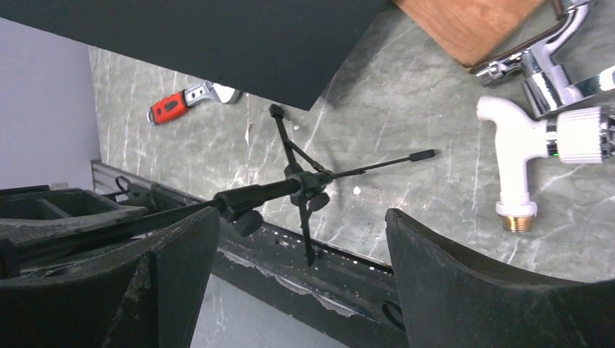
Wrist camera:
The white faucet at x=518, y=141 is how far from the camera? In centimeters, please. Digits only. 23.2
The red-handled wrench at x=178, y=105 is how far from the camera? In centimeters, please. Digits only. 49.3
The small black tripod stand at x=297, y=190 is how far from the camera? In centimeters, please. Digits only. 29.0
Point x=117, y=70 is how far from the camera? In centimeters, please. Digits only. 62.0
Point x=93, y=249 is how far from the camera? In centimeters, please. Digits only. 15.2
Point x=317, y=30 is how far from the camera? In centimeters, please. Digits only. 26.3
